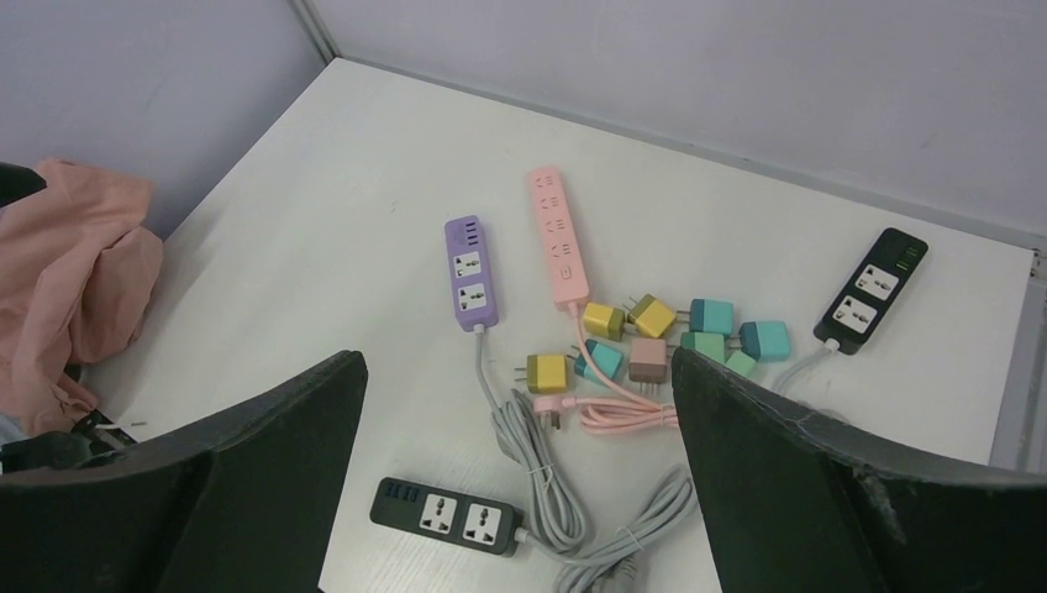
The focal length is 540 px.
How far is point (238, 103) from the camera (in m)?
0.923
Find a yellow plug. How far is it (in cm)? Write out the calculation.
Pixel: (652, 315)
Edges: (633, 306), (667, 328)
Apparent size = √((667 − 633)² + (328 − 306)²) = 40 px
True size ≈ 4.6 cm
Distance = focal length × true size / apparent size = 540 × 4.6 / 40 = 62.1 cm
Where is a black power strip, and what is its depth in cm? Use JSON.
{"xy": [463, 519], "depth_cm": 53.8}
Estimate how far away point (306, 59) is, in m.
1.013
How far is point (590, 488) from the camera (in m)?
0.566
